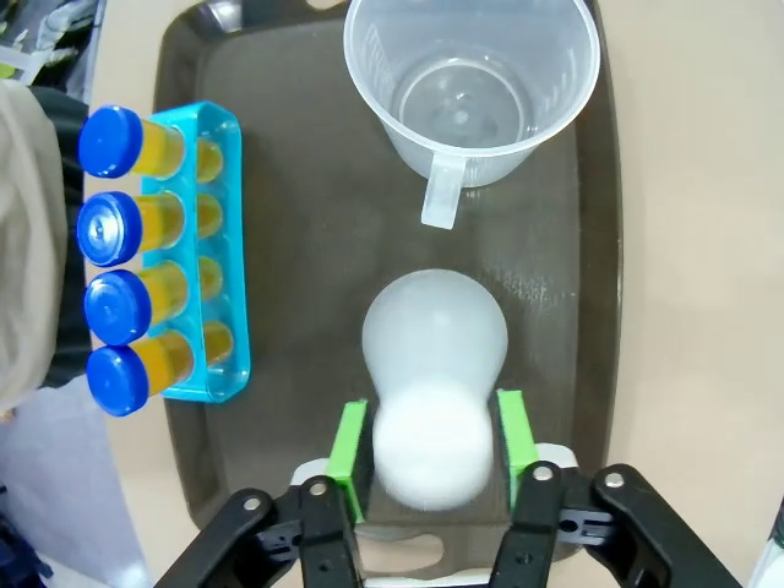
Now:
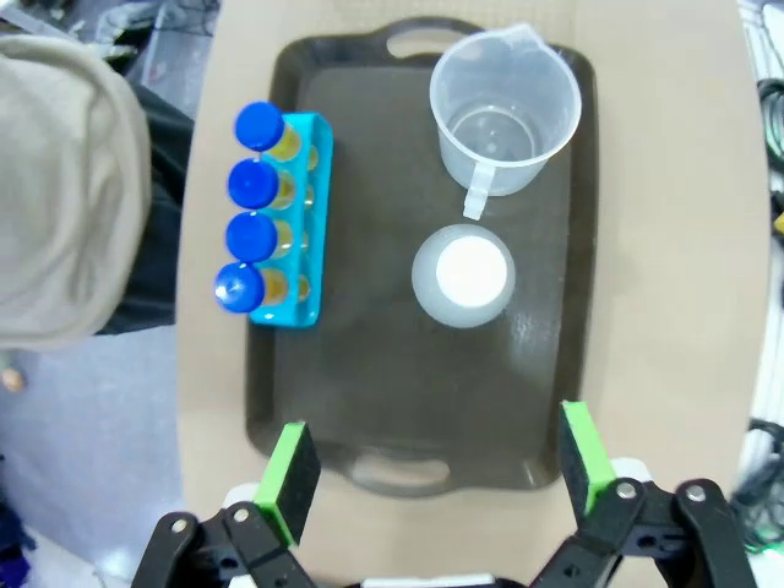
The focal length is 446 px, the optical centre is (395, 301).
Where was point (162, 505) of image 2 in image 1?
hidden
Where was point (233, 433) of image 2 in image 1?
[180, 507]
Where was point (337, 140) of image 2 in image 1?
[248, 131]
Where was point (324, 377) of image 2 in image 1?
[272, 444]
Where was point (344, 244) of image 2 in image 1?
[272, 273]
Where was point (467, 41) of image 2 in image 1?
out of view
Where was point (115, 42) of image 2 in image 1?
[56, 46]
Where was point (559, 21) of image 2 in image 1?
out of view
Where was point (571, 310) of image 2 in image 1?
[589, 337]
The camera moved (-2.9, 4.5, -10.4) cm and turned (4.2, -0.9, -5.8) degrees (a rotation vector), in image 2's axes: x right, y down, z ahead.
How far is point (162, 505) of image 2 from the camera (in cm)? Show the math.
Same point in image 1: hidden, so can't triangulate
Estimated depth ≈ 145.3 cm
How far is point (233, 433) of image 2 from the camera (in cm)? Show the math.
Same point in image 1: (180, 507)
Lens distortion: too large to triangulate
Estimated depth ≈ 41.2 cm
